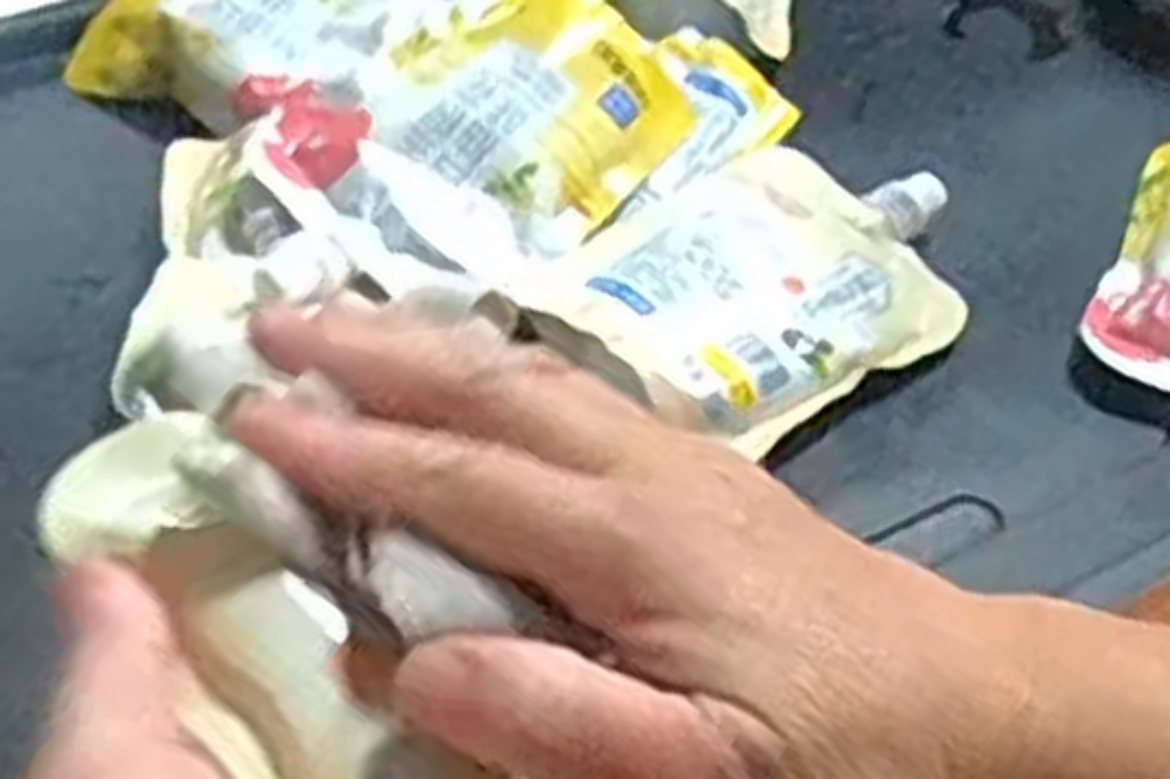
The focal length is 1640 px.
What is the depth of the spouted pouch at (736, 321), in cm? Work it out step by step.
Endpoints: (628, 375), (944, 190)
Physical size ≈ 11.1 cm
Apparent size = √((944 − 628)² + (375 − 190)²) = 366 px
Depth = focal length × physical size ÷ apparent size = 1640 × 11.1 ÷ 366 = 49.7 cm
